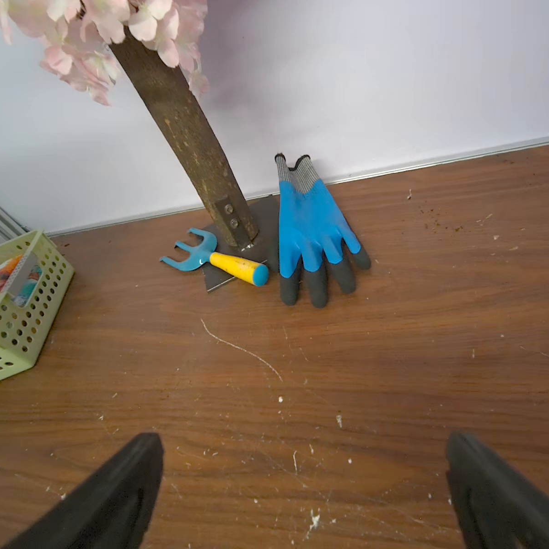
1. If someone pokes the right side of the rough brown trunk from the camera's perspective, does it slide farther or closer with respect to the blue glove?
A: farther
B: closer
A: farther
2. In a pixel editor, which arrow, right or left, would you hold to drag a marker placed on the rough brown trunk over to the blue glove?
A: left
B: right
B: right
